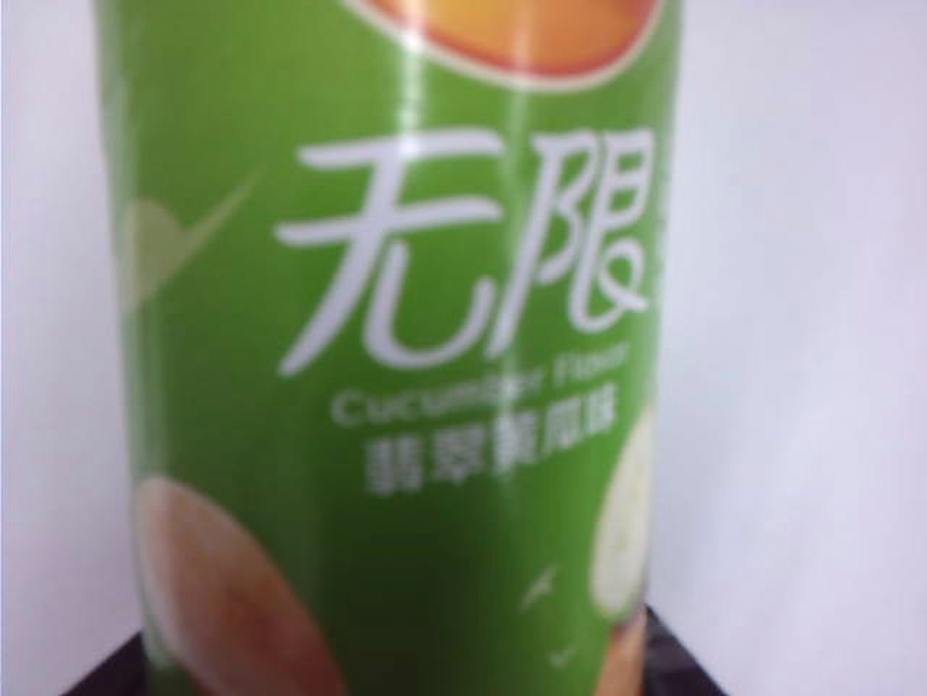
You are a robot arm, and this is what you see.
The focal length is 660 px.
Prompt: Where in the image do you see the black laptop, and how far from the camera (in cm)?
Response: No black laptop in view, so I can't say.

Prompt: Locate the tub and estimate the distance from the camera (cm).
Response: (393, 290), 6.1 centimetres

